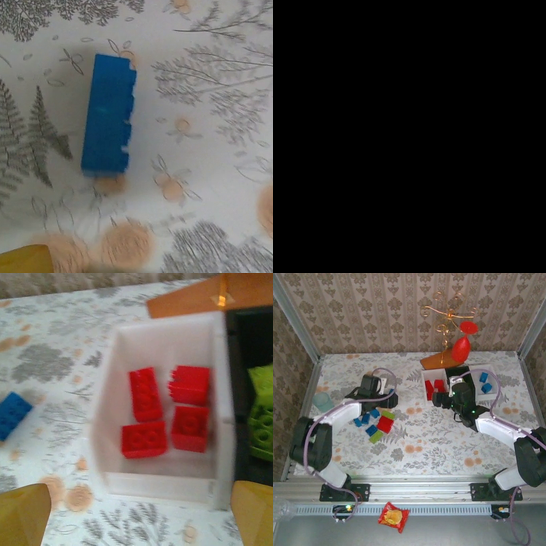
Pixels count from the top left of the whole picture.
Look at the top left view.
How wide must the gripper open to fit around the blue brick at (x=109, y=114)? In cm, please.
2.3 cm wide.
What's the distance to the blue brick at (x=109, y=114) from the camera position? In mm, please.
Around 161 mm.
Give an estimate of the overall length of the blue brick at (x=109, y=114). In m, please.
It measures roughly 0.065 m.
